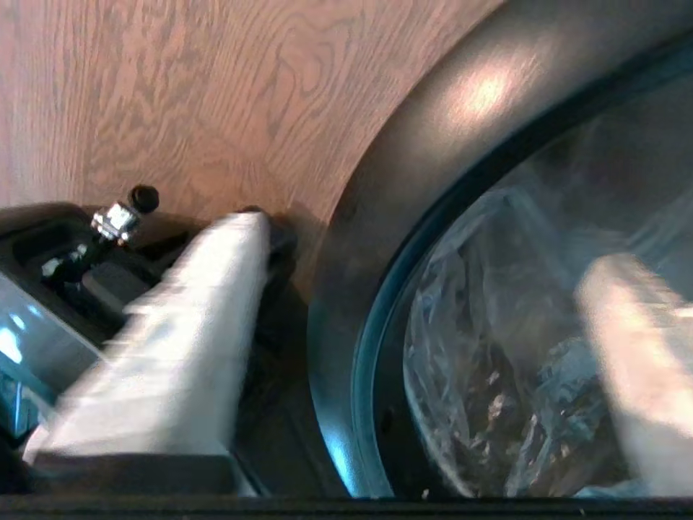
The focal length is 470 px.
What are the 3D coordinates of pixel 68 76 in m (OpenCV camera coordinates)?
(-0.318, -0.211, 0.558)

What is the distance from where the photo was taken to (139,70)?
0.51m

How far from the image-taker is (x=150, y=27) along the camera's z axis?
1.576 feet

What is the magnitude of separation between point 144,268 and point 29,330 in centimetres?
8.5

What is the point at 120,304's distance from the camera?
34.0 centimetres

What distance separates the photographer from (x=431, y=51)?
0.37 metres

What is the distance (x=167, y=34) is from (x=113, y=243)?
234mm

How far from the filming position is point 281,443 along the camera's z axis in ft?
1.14

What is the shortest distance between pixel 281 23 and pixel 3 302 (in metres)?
0.31

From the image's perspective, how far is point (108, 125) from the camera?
0.56m

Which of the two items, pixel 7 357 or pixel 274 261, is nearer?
pixel 7 357

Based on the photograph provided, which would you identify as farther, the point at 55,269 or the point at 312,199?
the point at 312,199

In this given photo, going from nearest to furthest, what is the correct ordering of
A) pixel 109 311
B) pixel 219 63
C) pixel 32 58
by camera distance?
pixel 109 311
pixel 219 63
pixel 32 58

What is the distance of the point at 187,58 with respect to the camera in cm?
47.7

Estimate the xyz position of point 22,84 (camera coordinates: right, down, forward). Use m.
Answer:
(-0.395, -0.215, 0.596)

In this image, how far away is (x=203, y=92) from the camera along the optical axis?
0.49 m

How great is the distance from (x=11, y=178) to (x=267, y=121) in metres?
0.45

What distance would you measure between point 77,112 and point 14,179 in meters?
0.19

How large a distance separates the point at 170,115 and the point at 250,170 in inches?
4.25

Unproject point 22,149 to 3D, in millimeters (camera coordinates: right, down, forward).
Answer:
(-429, -146, 649)

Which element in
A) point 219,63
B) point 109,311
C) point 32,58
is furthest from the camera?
point 32,58

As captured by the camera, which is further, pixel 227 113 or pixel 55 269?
pixel 227 113

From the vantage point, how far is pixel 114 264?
1.180ft
